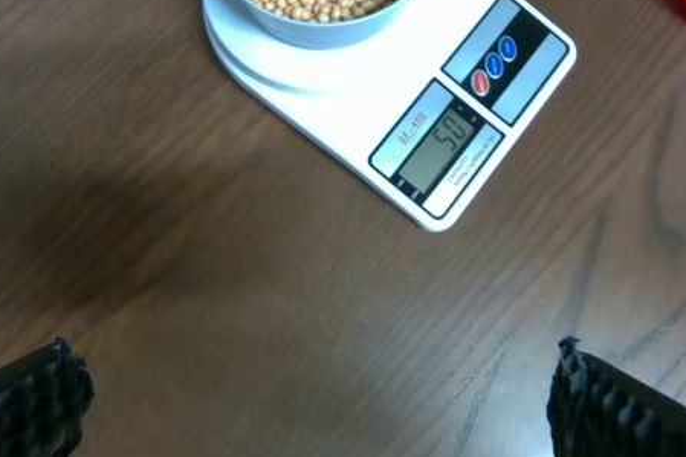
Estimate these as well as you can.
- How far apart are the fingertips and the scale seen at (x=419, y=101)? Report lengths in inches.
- 9.0 in
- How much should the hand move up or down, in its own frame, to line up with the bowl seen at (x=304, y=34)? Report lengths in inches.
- 1.5 in up
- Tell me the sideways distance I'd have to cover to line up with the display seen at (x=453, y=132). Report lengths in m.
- 0.078 m to the right
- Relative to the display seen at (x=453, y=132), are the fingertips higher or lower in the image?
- lower
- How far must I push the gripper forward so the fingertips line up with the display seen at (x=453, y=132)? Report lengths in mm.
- 212 mm
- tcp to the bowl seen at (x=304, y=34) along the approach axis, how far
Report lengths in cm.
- 19.5 cm
